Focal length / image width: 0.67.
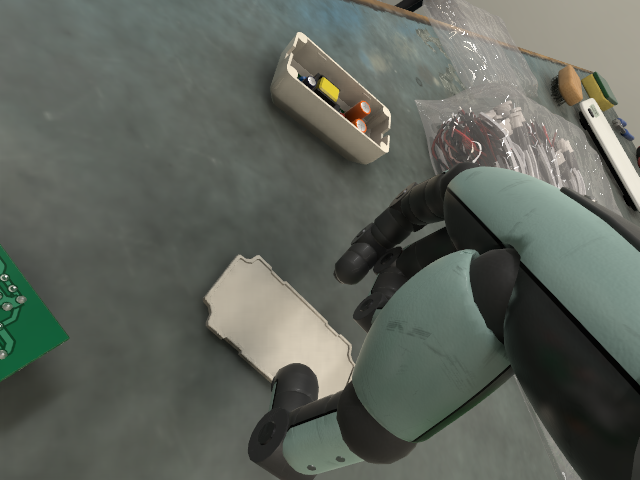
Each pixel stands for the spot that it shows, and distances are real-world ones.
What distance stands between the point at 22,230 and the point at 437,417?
11.4cm

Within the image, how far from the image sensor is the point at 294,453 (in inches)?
3.89

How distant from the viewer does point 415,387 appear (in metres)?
0.08

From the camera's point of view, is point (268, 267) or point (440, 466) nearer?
point (268, 267)

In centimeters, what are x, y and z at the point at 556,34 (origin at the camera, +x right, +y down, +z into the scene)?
(94.8, -82.4, 172.9)

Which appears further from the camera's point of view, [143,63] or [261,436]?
[143,63]

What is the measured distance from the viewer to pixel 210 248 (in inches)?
6.05

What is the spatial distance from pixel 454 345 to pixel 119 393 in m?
0.09

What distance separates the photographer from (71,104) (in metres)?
0.14

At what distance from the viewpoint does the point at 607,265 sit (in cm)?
6.1

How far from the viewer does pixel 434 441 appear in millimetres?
192

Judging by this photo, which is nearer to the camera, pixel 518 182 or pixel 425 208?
pixel 518 182

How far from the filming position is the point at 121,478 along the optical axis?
0.11 m

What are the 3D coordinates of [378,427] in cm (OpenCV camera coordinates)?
(1.2, 3.8, 8.6)

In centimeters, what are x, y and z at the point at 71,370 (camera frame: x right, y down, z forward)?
(-6.4, 3.4, 11.2)

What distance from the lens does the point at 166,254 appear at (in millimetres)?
142

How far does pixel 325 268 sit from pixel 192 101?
0.290 ft

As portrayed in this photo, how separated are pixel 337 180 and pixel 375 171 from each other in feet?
0.12

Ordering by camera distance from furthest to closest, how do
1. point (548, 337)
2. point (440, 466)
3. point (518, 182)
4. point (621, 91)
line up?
point (621, 91), point (440, 466), point (518, 182), point (548, 337)

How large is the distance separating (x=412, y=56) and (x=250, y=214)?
247 mm

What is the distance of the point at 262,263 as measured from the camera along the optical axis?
0.533ft

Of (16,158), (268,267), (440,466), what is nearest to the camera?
(16,158)
